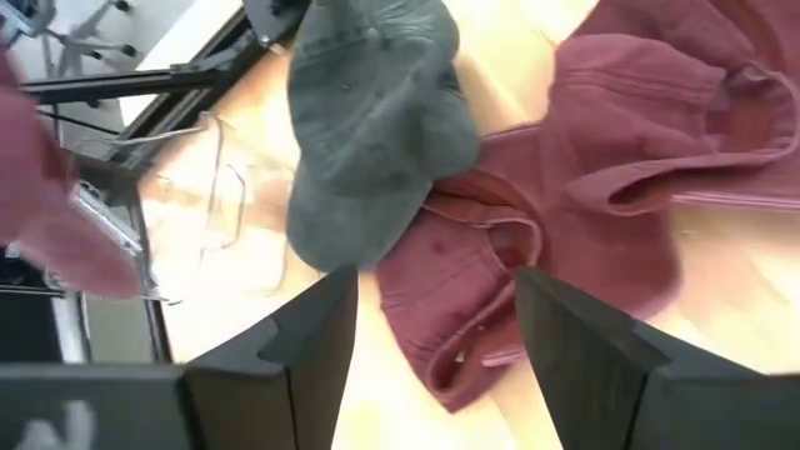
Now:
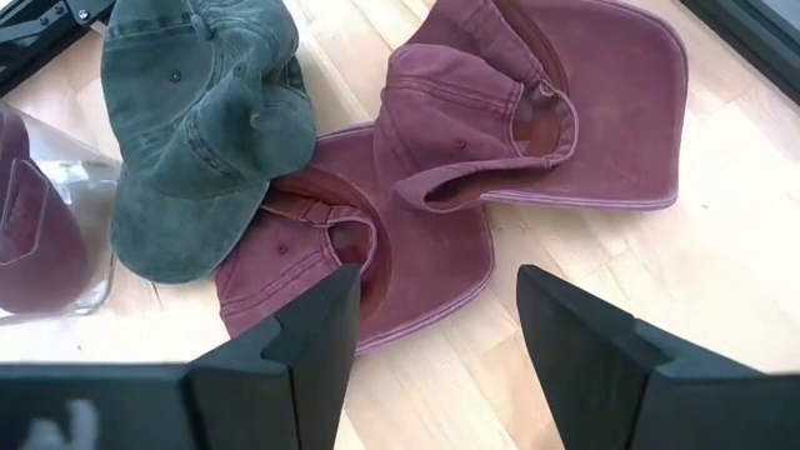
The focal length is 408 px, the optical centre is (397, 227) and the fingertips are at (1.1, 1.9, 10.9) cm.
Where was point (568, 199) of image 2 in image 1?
[788, 202]
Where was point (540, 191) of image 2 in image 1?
[750, 193]
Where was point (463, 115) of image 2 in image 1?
[644, 109]
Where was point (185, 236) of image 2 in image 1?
[352, 232]
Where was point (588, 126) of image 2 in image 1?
out of view
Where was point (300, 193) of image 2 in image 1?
[461, 193]
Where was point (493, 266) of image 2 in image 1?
[677, 275]
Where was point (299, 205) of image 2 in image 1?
[459, 205]
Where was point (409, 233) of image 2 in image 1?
[575, 236]
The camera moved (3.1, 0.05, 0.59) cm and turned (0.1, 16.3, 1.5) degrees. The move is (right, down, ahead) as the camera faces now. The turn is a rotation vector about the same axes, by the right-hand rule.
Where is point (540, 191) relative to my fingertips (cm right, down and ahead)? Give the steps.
In image 1: (750, 193)
Lens distortion: small
Corrected for the turn = (750, 193) rotated by (-0.1, -16.3, -1.5) degrees = (583, 193)
Shift in x = 583 - 540 = 43 px
Pixels from centre = 583 - 397 = 186 px
Depth = (focal length * move right - pixels from centre * move ahead) / shift = (408 * 3.1 - 186 * 0.59) / 43 = (1264.8 - 109.74) / 43 = 1155.06 / 43 = 26.9 cm
Right of the camera = (x - centre x) * depth / focal length = (540 - 397) * 26.9 / 408 = 9.4 cm
Down from the camera = (y - centre y) * depth / focal length = (191 - 227) * 26.9 / 408 = -2.4 cm
Offset = (right, down, depth) - fingertips = (9.4, -2.4, 26.9) - (1.1, 1.9, 10.9) = (8.3, -4.3, 16.0) cm
Between the fingers? no
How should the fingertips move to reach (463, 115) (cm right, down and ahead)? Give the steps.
In image 1: (644, 109)
Lens distortion: small
Corrected for the turn = (644, 109) rotated by (-0.1, -16.3, -1.5) degrees = (503, 119)
Shift in x = 503 - 463 = 40 px
Pixels from centre = 503 - 397 = 106 px
Depth = (focal length * move right - pixels from centre * move ahead) / shift = (408 * 3.1 - 106 * 0.59) / 40 = (1264.8 - 62.54) / 40 = 1202.26 / 40 = 30.1 cm
Right of the camera = (x - centre x) * depth / focal length = (463 - 397) * 30.1 / 408 = 4.9 cm
Down from the camera = (y - centre y) * depth / focal length = (115 - 227) * 30.1 / 408 = -8.3 cm
Offset = (right, down, depth) - fingertips = (4.9, -8.3, 30.1) - (1.1, 1.9, 10.9) = (3.8, -10.2, 19.2) cm
Between the fingers? no
